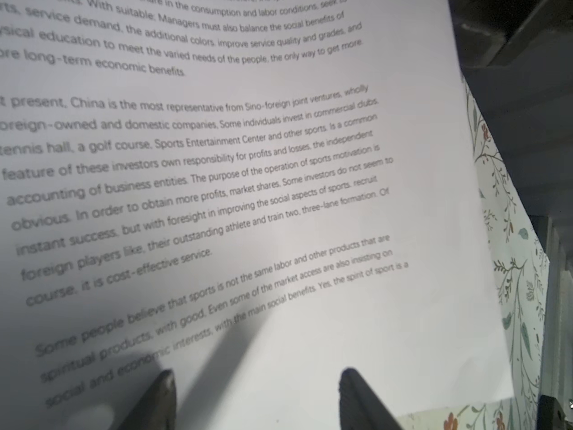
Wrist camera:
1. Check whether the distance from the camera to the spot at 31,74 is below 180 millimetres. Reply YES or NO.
YES
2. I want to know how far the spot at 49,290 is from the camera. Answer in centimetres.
About 7.8 centimetres
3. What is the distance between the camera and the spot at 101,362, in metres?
About 0.084 metres
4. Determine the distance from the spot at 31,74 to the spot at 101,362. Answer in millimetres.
About 81 millimetres
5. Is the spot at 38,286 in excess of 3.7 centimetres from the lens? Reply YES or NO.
YES
